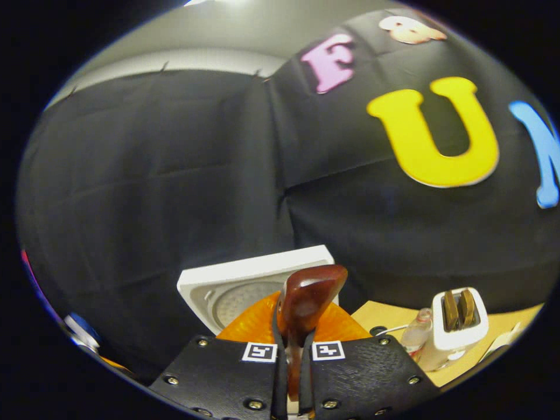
**Question:** depth from camera for the surface at (342, 212)
Tell me briefly.
**Answer:** Its depth is about 55.8 centimetres.

**Question:** Which one is less deep in the scene, the surface at (285, 327) or the surface at (259, 249)? Tell me briefly.
**Answer:** The surface at (285, 327), by the look of it.

**Question:** Where along the depth axis is the surface at (296, 321), counting from the camera? Tell me briefly.
**Answer:** It's 7.8 centimetres away.

**Question:** Give an estimate of the distance between the surface at (285, 327) and the surface at (259, 249). Tell me briefly.
**Answer:** About 72.1 centimetres, straight-line.

**Question:** Find the distance between the surface at (351, 241) and the camera. Tell me briefly.
**Answer:** It's 53.9 centimetres away.

**Question:** Is the surface at (338, 197) further away from the camera than the surface at (357, 118)?
**Answer:** Yes.

